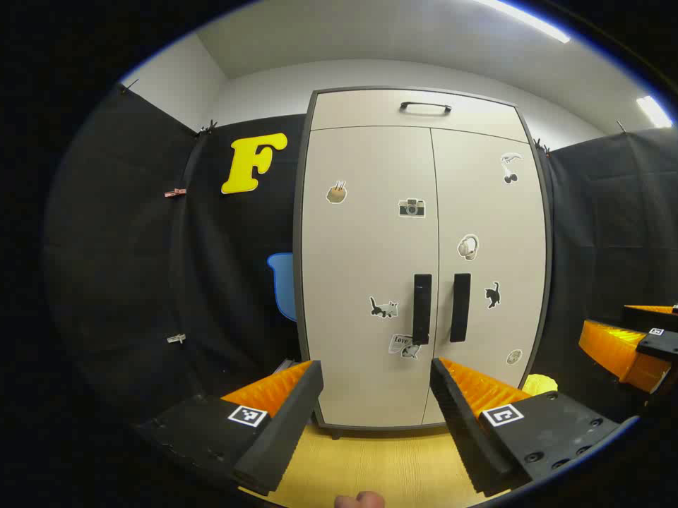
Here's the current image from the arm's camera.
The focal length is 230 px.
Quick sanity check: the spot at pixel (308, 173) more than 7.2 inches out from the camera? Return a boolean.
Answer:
true
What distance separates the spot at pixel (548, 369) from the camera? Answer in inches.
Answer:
19.4 inches
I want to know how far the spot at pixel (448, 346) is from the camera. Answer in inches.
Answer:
14.8 inches
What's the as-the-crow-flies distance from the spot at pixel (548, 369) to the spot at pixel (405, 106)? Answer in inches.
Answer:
45.8 inches
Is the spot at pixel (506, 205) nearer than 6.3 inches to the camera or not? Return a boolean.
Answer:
false
